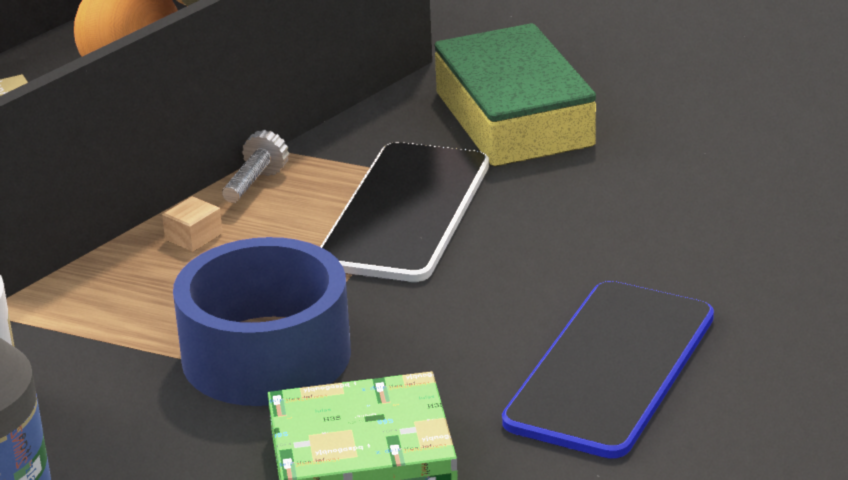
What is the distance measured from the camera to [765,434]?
1.089 metres

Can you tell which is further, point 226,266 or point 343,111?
point 343,111

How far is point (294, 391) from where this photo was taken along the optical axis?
3.582 ft

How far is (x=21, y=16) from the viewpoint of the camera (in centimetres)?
149.4

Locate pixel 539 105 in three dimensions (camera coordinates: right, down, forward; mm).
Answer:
(73, -85, 1320)

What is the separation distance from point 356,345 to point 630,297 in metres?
0.157

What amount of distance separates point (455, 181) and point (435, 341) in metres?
0.161

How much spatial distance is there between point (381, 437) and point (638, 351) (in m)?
0.168

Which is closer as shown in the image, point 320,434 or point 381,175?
point 320,434

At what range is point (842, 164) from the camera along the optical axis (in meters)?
1.318

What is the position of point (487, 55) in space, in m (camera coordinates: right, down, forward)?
(0.042, -0.121, 1.380)

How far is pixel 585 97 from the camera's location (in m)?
1.327

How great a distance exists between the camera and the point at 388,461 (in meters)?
1.039

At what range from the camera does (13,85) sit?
4.662ft

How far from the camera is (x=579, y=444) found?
107.9 cm

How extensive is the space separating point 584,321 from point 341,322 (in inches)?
5.43

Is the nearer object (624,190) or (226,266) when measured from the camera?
(226,266)
